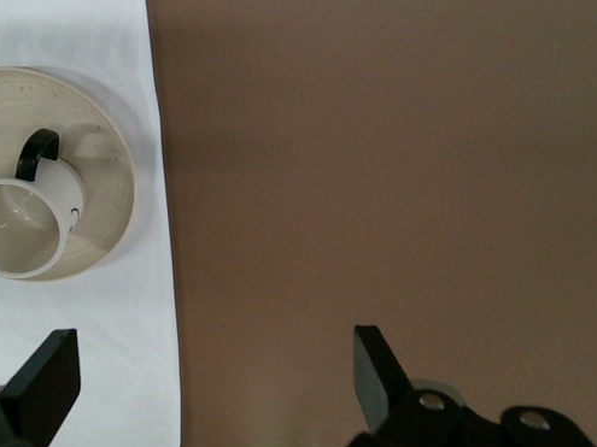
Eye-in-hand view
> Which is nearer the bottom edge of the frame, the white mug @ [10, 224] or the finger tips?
The finger tips
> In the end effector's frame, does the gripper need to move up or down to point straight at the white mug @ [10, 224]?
Down
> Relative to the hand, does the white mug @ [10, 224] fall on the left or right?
left
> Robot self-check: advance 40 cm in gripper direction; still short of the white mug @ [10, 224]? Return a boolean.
False
